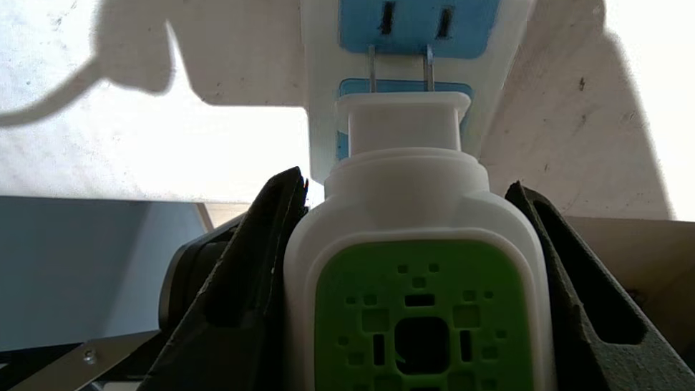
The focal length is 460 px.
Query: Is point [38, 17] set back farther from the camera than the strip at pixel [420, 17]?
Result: yep
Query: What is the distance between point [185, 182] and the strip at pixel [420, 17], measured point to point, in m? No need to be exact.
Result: 0.12
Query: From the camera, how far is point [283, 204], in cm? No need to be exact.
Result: 11
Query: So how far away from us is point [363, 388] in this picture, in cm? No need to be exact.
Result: 7
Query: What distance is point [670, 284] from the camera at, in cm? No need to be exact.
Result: 149
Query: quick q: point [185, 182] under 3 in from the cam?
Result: nope
